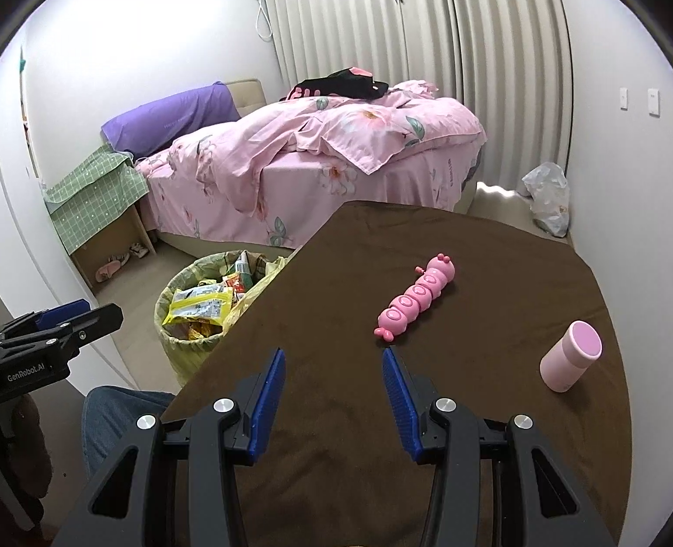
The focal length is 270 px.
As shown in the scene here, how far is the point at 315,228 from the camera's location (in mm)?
704

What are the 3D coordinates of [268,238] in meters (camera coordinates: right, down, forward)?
(-0.216, -0.112, 0.840)

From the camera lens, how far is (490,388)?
0.722 feet

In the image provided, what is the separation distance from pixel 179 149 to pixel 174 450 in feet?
3.61

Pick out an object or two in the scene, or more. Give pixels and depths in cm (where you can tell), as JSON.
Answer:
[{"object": "clear plastic bag", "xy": [547, 199]}, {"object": "pink caterpillar toy", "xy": [416, 299], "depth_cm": 29.1}, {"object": "pink cup", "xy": [571, 358]}]

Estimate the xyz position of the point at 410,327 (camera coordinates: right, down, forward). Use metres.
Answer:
(0.083, 0.059, 0.288)

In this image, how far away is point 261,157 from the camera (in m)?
0.68

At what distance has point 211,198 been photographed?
0.92m

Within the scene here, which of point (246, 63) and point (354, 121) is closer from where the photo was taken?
point (354, 121)

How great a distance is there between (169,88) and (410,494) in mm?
2623

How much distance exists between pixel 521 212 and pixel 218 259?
75.01 inches

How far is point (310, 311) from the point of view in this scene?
31.6cm

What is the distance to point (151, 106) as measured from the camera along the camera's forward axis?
139.9cm

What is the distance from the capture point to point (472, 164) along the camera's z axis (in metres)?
1.09

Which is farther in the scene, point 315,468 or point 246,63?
point 246,63

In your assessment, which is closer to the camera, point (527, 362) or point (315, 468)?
point (315, 468)

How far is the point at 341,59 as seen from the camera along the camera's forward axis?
6.268 feet

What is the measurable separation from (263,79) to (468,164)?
235.5cm
